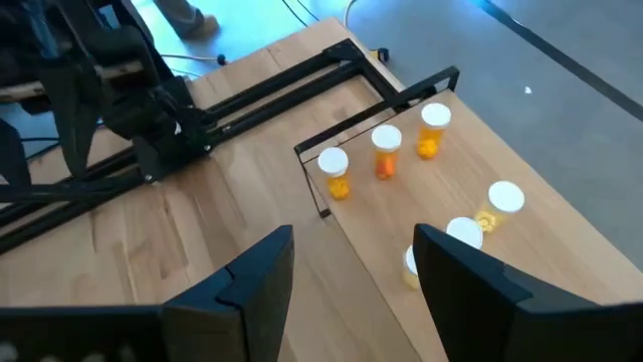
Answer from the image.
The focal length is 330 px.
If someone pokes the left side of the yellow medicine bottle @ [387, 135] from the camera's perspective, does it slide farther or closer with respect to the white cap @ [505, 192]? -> closer
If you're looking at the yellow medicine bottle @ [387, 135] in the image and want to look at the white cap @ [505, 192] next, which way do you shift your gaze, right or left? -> right
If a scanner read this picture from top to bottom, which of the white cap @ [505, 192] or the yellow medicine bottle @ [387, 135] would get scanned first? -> the yellow medicine bottle
